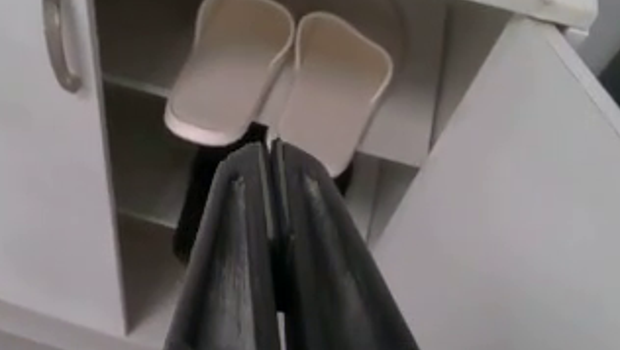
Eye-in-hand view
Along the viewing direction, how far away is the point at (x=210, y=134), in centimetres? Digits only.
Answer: 56.4
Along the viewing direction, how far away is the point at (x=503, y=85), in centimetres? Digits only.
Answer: 43.2
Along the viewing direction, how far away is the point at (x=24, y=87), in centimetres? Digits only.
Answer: 52.0
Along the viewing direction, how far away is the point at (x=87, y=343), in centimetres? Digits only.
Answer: 105.1
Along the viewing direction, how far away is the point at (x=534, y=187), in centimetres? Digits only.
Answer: 41.5
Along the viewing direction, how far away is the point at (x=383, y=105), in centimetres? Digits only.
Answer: 65.9
